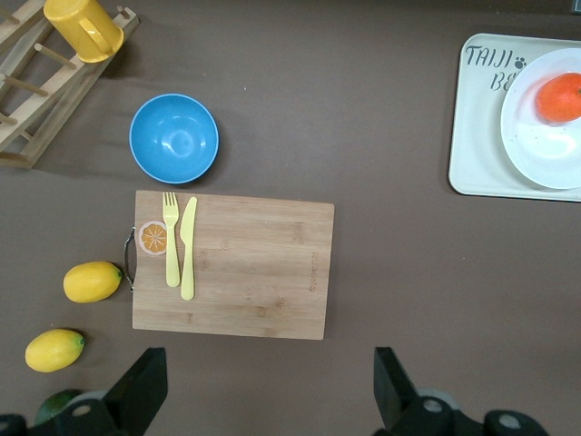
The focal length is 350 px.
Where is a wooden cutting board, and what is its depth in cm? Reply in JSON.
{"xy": [260, 249], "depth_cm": 59.0}
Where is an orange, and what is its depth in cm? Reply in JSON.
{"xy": [557, 100], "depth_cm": 54.5}
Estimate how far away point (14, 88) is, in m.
0.564
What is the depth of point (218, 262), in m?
0.589
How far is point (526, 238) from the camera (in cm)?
61.4
